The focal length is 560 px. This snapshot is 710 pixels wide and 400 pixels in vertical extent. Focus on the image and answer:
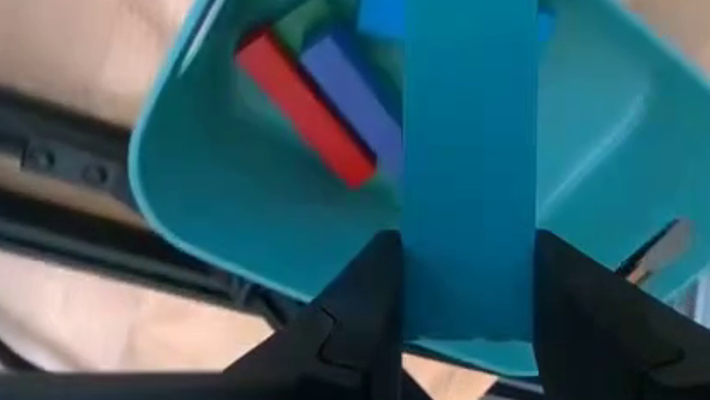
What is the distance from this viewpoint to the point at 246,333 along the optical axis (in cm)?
34.9

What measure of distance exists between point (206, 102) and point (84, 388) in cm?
19.9

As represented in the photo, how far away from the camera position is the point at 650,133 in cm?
24.4

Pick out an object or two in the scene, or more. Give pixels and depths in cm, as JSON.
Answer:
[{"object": "long teal bar", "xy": [472, 107], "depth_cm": 9.0}, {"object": "blue bar", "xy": [352, 93], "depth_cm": 22.0}, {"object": "red bar", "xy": [302, 107], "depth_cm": 22.4}]

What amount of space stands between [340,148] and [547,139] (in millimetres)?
105

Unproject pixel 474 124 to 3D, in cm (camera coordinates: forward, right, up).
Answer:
(9.1, 2.0, 1.3)

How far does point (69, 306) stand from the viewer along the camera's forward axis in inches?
12.84

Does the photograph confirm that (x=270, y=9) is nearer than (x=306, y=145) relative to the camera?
Yes

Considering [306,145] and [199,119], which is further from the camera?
[306,145]

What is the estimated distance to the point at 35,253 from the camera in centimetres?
27.7

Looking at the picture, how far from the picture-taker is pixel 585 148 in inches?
10.49

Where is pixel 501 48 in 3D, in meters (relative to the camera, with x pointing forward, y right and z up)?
(0.088, 0.024, 0.025)

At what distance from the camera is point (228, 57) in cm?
22.8

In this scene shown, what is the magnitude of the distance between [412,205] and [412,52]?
2.5 cm

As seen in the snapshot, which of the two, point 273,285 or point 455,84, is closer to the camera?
point 455,84

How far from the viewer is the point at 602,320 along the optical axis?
0.07 m

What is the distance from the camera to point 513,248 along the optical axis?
9.3cm

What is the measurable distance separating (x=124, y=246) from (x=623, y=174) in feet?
0.79
